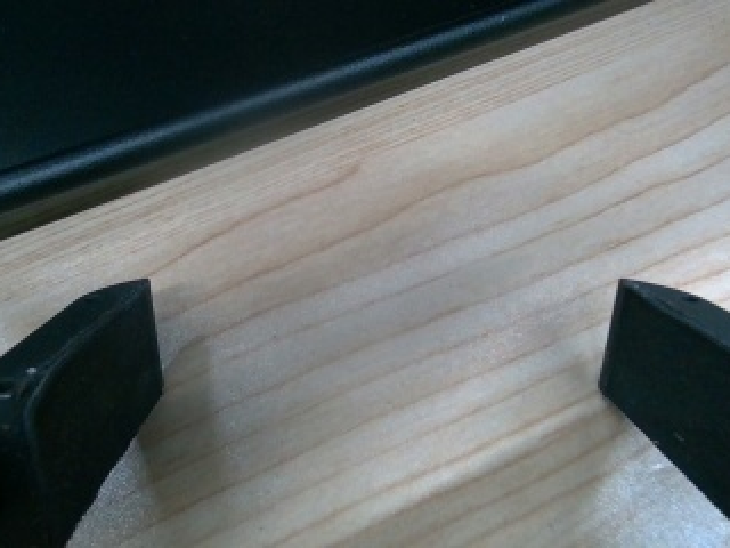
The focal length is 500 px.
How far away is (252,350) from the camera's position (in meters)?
0.116

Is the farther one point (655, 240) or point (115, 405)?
point (655, 240)

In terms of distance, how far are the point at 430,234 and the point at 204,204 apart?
0.204ft

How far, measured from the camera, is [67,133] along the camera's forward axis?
12.0cm

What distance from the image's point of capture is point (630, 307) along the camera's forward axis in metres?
0.087

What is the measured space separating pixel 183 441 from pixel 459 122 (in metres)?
0.118

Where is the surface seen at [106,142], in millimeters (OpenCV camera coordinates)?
(-65, -33, 119)

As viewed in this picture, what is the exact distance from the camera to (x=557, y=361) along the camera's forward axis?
12.1 centimetres

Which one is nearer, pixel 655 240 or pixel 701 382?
pixel 701 382

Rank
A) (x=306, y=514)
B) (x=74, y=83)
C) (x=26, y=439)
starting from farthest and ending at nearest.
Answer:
(x=74, y=83) → (x=306, y=514) → (x=26, y=439)

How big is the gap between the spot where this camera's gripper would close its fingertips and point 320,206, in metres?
0.037

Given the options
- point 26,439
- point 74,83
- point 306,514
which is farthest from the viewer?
point 74,83

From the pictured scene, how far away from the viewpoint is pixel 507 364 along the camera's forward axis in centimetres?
12.0

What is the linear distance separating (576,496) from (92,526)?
0.333 feet

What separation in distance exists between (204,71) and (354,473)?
0.109 metres

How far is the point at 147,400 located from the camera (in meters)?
0.087

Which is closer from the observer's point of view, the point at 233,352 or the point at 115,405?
the point at 115,405

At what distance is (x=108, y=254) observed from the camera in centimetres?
12.4

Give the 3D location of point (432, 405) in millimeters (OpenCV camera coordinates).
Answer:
(15, 30, 114)

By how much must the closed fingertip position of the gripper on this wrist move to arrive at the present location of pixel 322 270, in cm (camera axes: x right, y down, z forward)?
(-1.3, -0.7, 1.4)

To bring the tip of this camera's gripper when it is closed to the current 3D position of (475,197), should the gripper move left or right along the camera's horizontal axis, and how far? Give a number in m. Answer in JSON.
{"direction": "right", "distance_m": 0.029}

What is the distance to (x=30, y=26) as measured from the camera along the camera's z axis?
13.5 cm

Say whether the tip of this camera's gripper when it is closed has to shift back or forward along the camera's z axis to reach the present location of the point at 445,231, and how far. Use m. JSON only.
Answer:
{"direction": "forward", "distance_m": 0.022}

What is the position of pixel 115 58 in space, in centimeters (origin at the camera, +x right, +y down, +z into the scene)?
(-6.9, -6.0, 13.1)

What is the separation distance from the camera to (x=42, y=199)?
0.382ft

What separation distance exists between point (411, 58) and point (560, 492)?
0.114 meters

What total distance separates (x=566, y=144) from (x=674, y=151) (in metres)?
0.032
